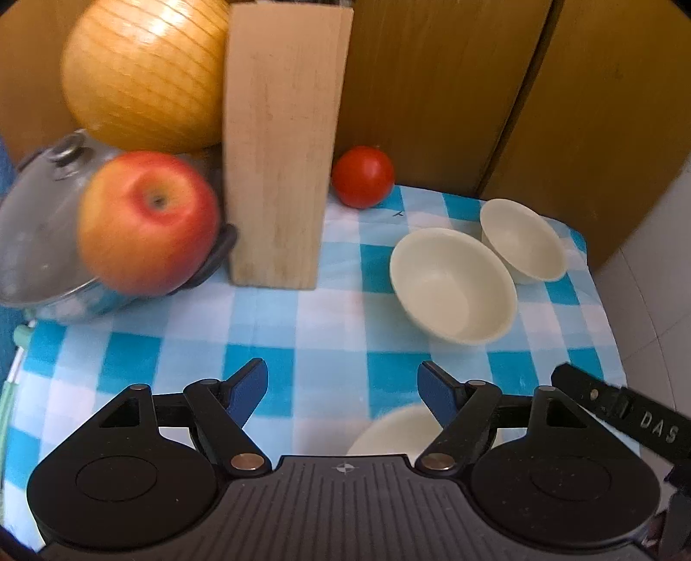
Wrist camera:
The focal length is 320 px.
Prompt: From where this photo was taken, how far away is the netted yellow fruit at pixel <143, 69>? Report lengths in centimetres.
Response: 12.8

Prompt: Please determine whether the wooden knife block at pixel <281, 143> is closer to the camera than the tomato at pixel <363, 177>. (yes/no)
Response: Yes

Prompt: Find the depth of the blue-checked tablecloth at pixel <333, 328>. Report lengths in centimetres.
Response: 26.0

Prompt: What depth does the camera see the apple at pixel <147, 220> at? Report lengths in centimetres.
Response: 12.4

